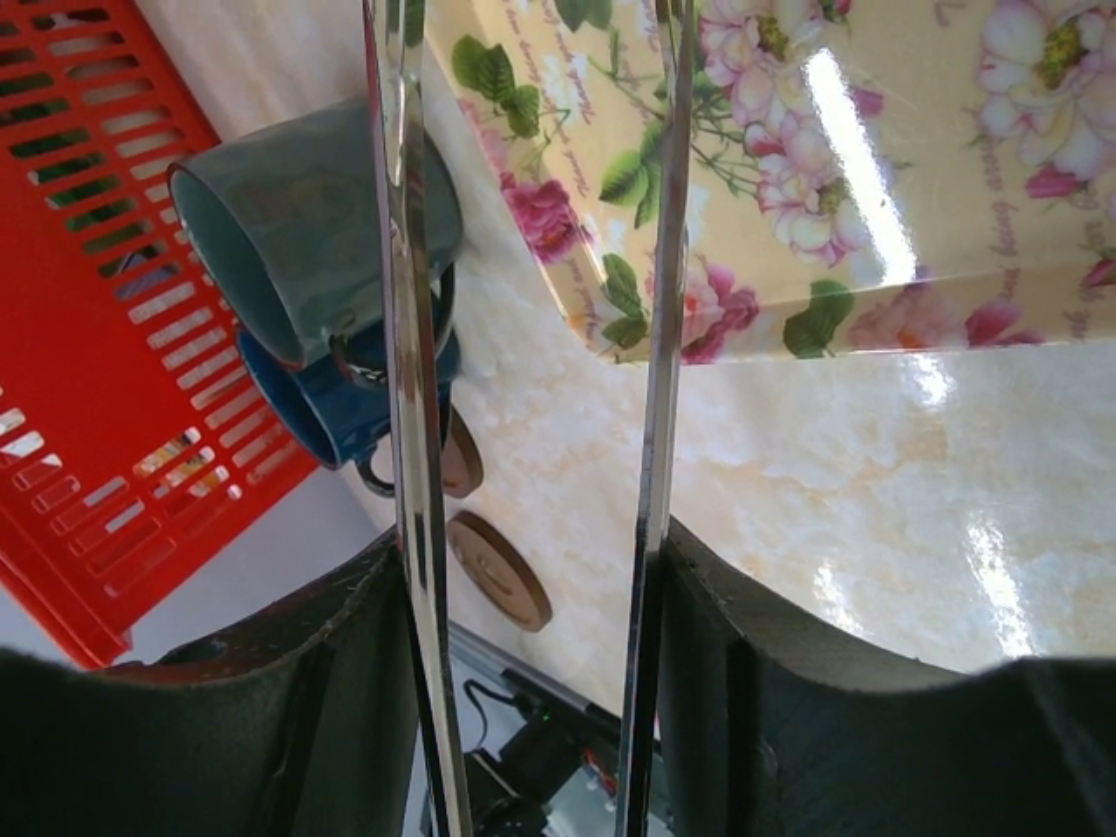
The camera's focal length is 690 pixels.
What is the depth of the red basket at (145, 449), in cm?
43.0
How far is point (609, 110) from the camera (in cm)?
19.8
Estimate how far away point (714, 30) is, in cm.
16.0
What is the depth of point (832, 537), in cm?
23.9
